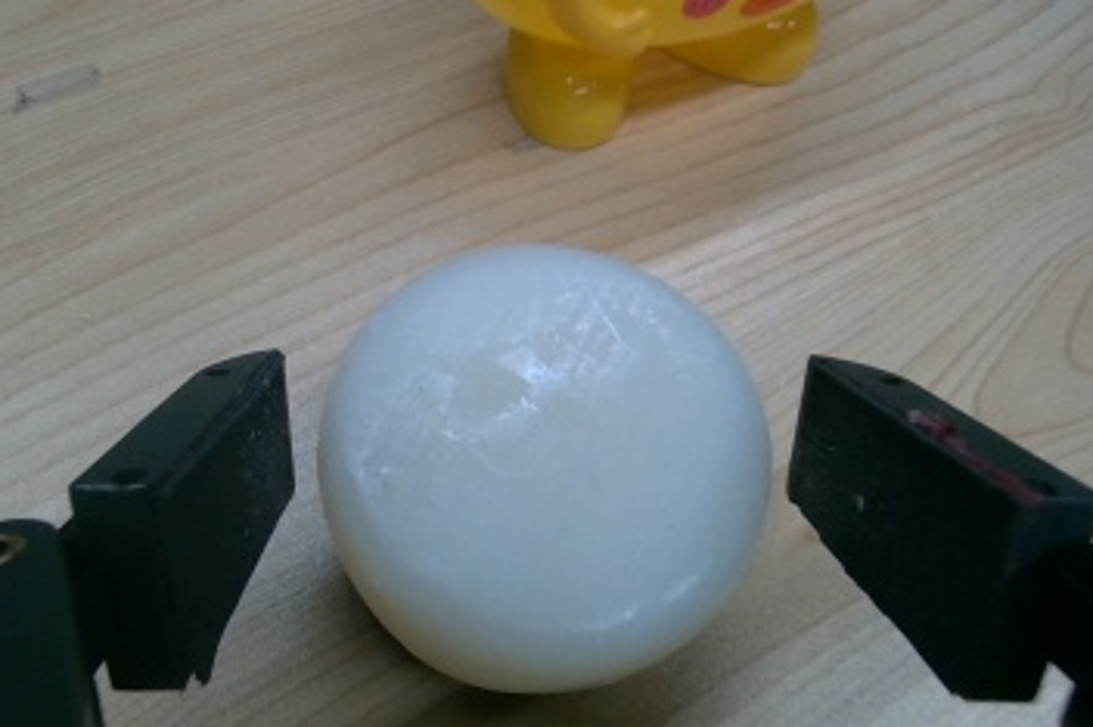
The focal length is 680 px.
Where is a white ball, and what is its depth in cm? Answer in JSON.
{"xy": [544, 467], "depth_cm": 8.9}
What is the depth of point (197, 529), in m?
0.070
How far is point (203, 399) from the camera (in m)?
0.081
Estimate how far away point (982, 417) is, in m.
0.136
